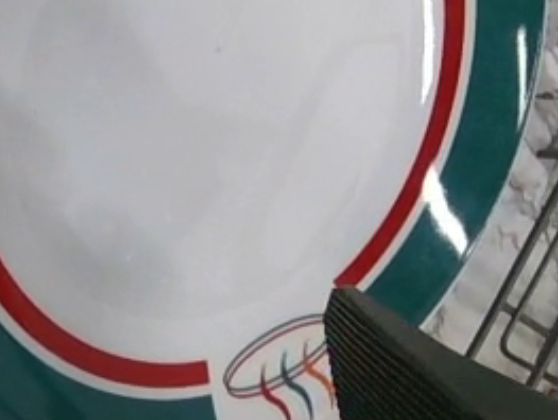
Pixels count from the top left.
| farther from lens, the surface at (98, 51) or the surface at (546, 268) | the surface at (546, 268) |
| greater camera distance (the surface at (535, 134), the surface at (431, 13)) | the surface at (535, 134) |
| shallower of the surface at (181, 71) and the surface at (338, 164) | the surface at (181, 71) |
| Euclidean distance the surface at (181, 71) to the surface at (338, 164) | 6.2 cm |
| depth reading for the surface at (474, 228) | 26.8 cm |
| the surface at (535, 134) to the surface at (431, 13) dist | 10.8 cm |
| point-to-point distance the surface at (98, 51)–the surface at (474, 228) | 13.7 cm |
